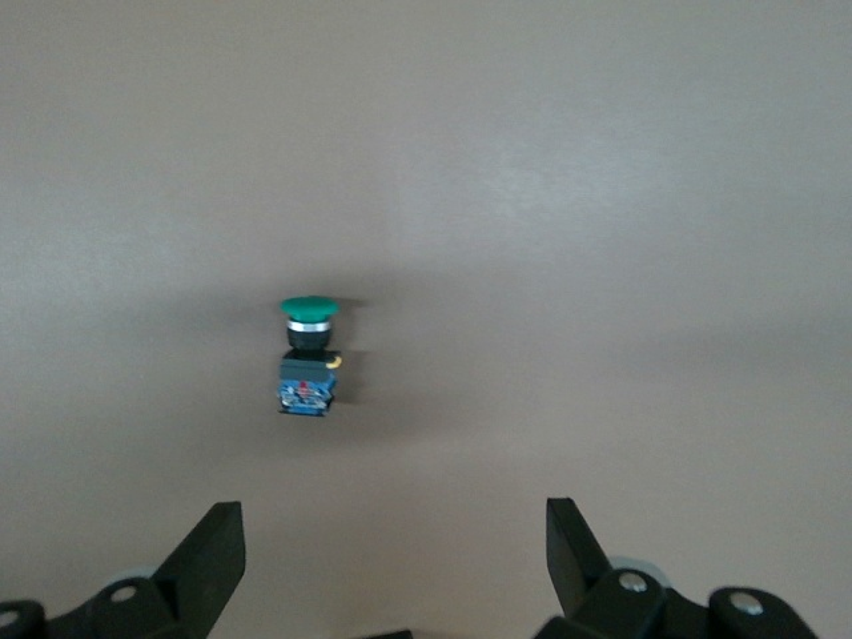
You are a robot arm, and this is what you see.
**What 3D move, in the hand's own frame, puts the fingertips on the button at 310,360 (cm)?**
7 to the left; 1 up; 19 forward

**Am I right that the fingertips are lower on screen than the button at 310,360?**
yes

